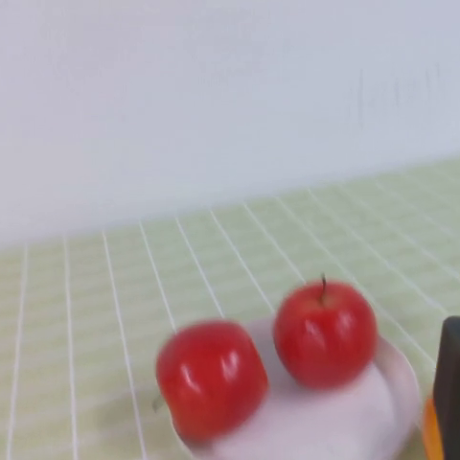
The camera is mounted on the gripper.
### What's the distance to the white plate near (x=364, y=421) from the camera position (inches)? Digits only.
16.6

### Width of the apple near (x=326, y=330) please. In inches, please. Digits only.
3.1

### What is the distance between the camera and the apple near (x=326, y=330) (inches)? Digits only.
16.3

